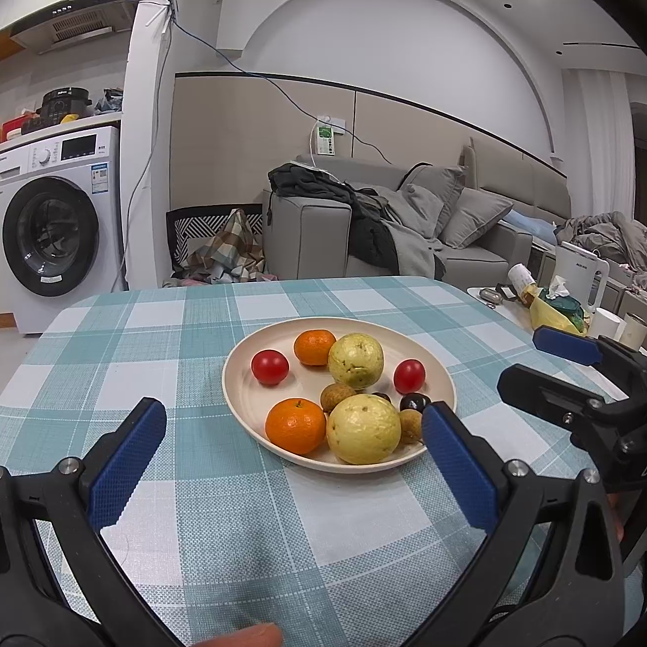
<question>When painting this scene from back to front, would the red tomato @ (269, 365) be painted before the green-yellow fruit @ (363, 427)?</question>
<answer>yes</answer>
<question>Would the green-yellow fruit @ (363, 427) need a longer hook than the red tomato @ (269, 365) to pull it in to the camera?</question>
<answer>no</answer>
